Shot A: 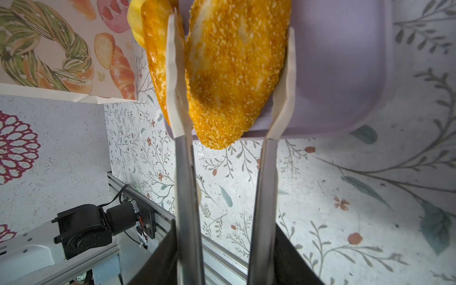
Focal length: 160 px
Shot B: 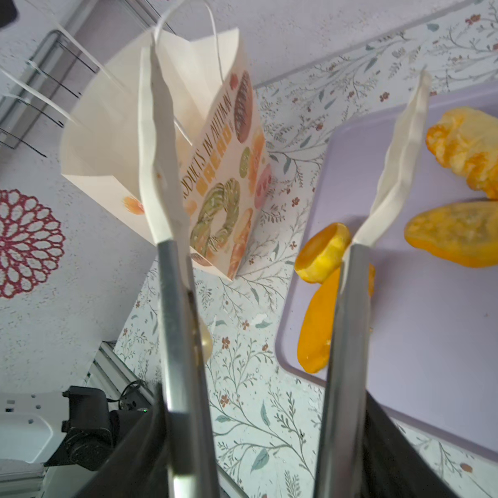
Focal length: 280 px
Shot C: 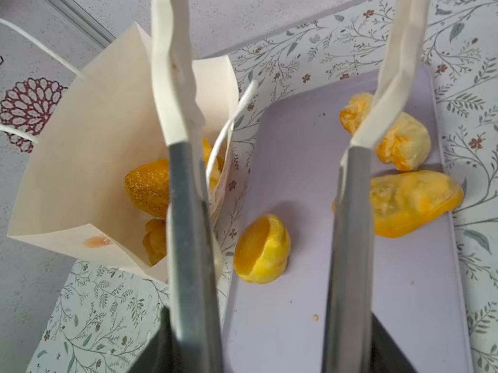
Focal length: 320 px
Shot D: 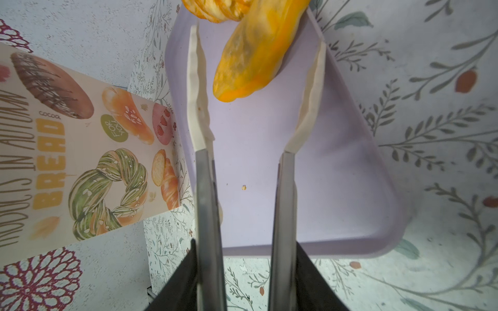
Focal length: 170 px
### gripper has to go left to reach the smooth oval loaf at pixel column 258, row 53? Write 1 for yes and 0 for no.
0

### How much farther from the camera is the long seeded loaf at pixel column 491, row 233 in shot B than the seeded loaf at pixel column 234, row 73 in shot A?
13.8 cm

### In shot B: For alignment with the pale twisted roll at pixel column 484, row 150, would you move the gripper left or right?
right

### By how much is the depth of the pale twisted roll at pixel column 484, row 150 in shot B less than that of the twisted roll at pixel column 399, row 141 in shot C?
7.2 cm

